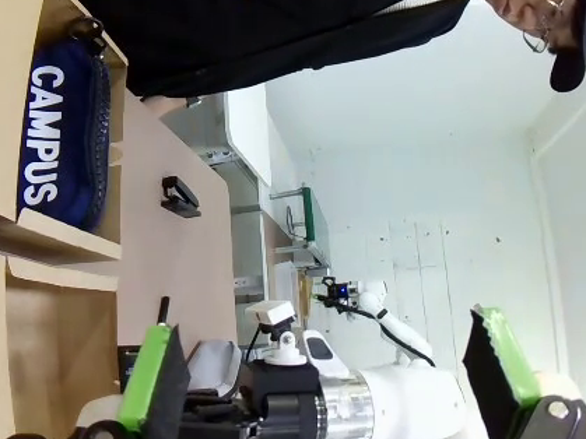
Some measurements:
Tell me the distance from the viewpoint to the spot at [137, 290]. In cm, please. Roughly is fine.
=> approximately 73cm
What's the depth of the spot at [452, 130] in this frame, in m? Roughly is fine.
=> approximately 3.63m
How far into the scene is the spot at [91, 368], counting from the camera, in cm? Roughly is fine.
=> approximately 50cm
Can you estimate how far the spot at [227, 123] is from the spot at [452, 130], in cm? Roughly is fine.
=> approximately 265cm
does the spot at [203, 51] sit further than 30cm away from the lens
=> yes
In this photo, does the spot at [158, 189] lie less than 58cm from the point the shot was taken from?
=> no
